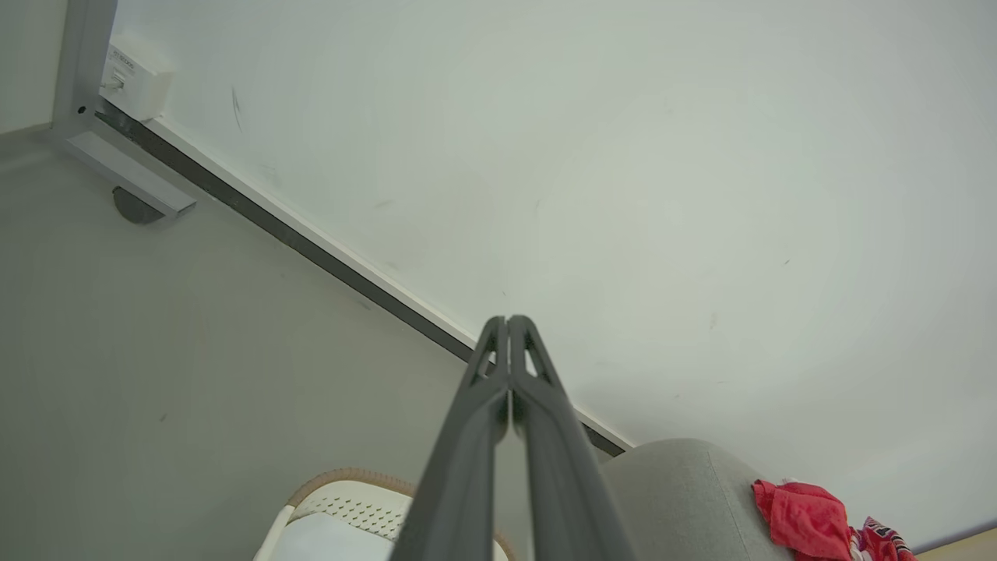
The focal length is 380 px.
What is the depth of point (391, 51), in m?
0.519
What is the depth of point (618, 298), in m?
0.726
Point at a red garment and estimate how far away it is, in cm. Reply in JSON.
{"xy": [801, 509], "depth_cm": 49.5}
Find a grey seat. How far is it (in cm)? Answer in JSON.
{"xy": [680, 481], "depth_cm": 58.1}
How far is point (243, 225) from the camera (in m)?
0.661
